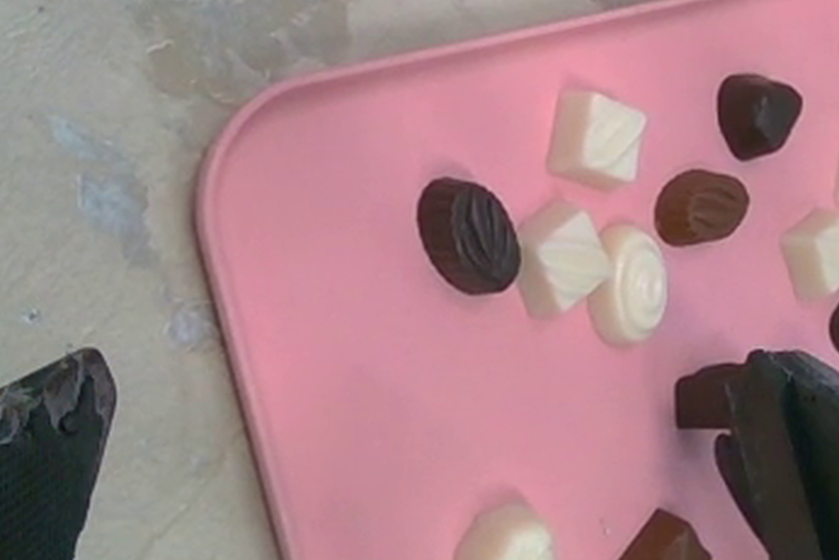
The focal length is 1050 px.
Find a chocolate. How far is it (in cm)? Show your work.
Location: (459, 214)
Edges: (449, 178), (486, 291)
Size in the image = √((486 - 449)² + (291 - 178)²) = 119 px
Real size ≈ 3.4 cm
Distance from the camera = focal length · real size / size in the image = 1050 · 3.4 / 119 = 30.0 cm
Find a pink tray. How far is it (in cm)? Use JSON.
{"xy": [430, 406], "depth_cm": 29.5}
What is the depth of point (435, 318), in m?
0.297
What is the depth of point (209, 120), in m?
0.259
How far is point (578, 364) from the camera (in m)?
0.328
